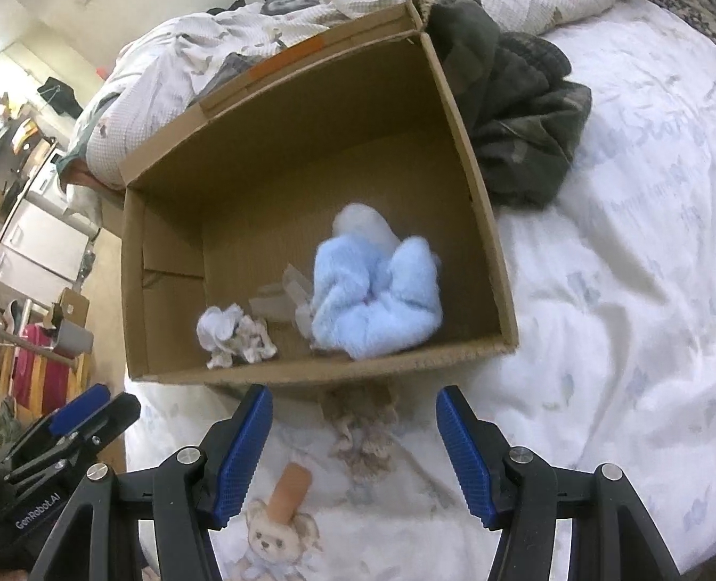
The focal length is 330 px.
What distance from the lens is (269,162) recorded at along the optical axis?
273 millimetres

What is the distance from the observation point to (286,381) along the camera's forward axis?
0.16m

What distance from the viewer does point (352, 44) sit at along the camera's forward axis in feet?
0.93

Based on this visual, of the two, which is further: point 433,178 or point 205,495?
point 433,178

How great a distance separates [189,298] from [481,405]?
28.0cm

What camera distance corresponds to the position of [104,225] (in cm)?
74.0

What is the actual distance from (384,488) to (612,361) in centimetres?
17.8

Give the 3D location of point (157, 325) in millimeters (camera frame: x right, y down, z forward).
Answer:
(-182, 29, 257)

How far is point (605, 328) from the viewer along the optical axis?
17.6 centimetres

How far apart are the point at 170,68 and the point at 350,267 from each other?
0.66m

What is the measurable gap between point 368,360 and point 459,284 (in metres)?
0.09

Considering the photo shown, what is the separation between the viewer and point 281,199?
0.960 ft

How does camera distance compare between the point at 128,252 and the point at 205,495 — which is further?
the point at 128,252

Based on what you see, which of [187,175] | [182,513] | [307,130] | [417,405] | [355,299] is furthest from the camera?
[187,175]

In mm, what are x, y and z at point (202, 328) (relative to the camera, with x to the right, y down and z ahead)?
(-127, 30, 247)

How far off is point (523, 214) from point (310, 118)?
0.18 m

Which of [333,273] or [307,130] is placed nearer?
[333,273]

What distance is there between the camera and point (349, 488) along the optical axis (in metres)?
0.20

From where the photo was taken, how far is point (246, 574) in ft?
0.62

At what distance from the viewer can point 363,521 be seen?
188 millimetres

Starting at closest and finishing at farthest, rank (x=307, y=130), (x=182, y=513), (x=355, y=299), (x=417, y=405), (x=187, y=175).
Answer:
(x=182, y=513) < (x=355, y=299) < (x=417, y=405) < (x=307, y=130) < (x=187, y=175)

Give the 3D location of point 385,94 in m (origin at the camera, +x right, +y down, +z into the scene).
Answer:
(0.019, -0.139, 0.201)

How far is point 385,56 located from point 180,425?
1.206ft
